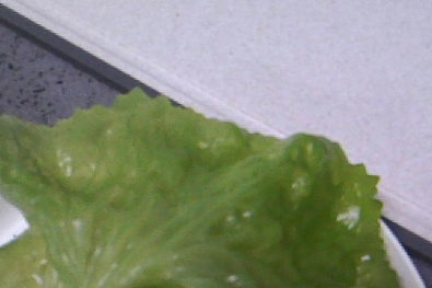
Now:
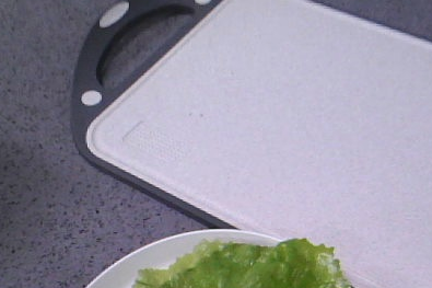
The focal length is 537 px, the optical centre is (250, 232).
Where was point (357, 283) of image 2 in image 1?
[397, 212]
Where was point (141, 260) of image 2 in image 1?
hidden
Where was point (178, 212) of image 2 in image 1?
[94, 79]
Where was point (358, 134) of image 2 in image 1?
out of view
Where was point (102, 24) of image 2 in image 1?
out of view
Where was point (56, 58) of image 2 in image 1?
out of view
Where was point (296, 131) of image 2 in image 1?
out of view
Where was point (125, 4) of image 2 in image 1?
out of view
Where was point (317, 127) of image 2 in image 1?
out of view
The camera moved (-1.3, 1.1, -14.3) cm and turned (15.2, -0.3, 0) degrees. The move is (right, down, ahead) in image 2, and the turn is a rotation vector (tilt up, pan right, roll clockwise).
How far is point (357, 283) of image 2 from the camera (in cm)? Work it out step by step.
Match in image 1: (397, 212)
Lens distortion: small
Corrected for the turn = (397, 212) rotated by (-15.2, 0.3, 0) degrees = (404, 357)
Parallax in y = 357 - 283 = 74 px
Pixels from centre = 357 - 232 = 125 px
Depth = (focal length · move down - pixels from centre · move ahead) / parallax = (537 · 1.1 - 125 · (-14.3)) / 74 = (590.7 - (-1787.5)) / 74 = 2378.2 / 74 = 32.1 cm
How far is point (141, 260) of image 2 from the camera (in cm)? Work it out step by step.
Match in image 1: hidden, so can't triangulate
Depth by eye ≈ 32.8 cm
